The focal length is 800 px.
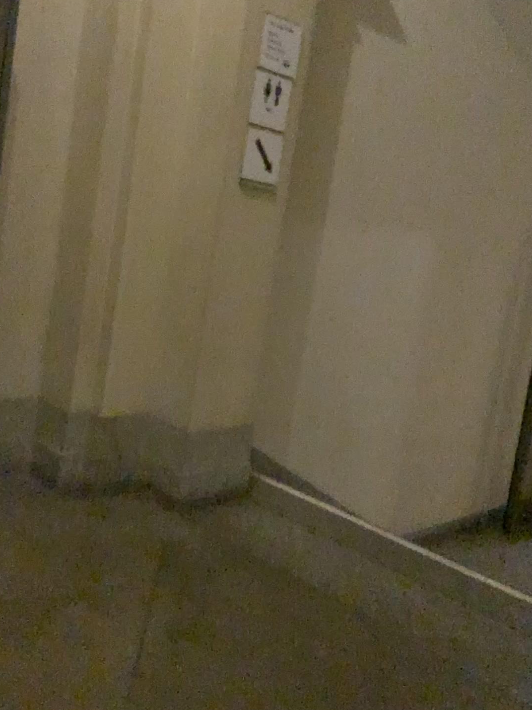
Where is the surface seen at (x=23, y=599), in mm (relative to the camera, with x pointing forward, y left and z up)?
(2417, 726, -729)

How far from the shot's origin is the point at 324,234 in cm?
421

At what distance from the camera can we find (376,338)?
15.5ft

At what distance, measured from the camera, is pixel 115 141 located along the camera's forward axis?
314cm

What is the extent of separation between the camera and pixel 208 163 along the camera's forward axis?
3.20m

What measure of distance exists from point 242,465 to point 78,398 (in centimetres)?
79

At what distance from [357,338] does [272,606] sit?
2252mm

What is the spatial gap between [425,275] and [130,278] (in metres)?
2.22

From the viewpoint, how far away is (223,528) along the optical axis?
125 inches

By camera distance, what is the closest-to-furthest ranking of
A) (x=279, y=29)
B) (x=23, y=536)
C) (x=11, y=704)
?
(x=11, y=704) < (x=23, y=536) < (x=279, y=29)

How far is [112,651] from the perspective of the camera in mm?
2212

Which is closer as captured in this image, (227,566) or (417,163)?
(227,566)

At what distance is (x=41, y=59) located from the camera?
3.17m

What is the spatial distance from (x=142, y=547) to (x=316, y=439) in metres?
1.81

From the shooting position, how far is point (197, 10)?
3.15 m

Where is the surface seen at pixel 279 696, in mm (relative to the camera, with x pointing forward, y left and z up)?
(2135, -35, -890)

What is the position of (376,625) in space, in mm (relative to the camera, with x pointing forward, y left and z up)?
(2610, -353, -864)

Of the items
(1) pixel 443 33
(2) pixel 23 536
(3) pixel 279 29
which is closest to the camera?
(2) pixel 23 536

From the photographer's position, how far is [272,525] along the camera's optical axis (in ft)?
10.9

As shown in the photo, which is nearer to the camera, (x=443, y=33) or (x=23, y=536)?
(x=23, y=536)

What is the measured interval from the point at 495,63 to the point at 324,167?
165cm

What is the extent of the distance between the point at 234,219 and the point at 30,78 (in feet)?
3.26
